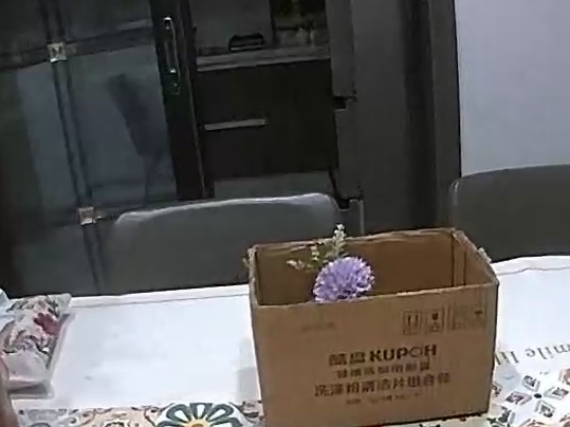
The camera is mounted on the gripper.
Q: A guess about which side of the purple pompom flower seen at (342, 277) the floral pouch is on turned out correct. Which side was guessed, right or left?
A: left
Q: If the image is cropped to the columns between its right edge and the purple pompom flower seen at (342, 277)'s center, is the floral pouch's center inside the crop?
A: no
